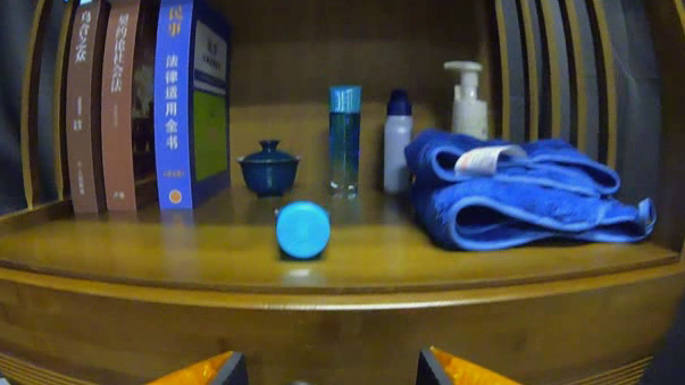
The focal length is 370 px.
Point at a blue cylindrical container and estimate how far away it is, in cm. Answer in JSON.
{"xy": [302, 229], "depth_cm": 21.6}
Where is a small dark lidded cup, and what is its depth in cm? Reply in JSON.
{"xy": [269, 168], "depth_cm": 40.0}
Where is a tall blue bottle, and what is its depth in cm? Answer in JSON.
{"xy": [344, 137], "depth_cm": 41.4}
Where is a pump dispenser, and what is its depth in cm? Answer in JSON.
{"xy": [469, 100], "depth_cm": 40.6}
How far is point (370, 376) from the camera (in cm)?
18.3
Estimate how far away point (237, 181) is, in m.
0.518
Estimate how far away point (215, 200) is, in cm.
41.2
